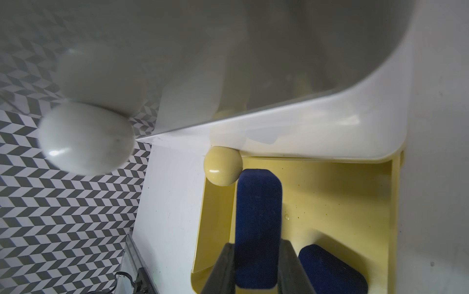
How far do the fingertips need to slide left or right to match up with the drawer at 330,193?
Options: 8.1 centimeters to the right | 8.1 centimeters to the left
8.1 centimeters to the right
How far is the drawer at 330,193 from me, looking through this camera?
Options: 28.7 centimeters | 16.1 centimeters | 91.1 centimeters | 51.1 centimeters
16.1 centimeters
